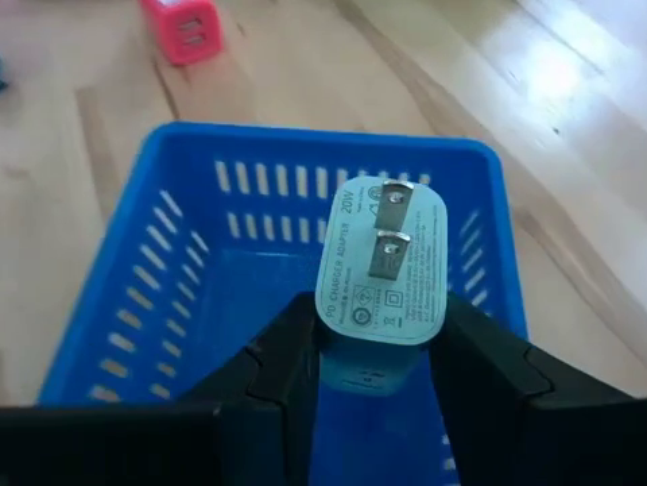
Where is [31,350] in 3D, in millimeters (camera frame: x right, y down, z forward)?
(-111, 41, 170)

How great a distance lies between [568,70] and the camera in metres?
0.251

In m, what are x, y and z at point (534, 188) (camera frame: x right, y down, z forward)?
(0.102, -0.026, 0.208)

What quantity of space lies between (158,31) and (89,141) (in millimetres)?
70

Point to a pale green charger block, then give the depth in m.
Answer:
[382,274], 0.098 m

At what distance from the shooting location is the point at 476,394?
76 mm

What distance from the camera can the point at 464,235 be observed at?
15.0 cm

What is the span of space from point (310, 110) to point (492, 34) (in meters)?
0.132

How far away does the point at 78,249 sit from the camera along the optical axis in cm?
19.3

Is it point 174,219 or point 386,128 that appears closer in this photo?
point 174,219

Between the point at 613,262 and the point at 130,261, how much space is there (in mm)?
192

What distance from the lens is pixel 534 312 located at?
0.176 meters

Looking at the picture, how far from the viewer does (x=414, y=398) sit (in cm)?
15.6

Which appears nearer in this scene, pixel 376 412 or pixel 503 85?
pixel 376 412

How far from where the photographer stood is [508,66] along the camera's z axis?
0.828ft

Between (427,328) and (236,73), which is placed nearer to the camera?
(427,328)

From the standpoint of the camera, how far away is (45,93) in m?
0.241

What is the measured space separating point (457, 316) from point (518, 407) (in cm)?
2.8
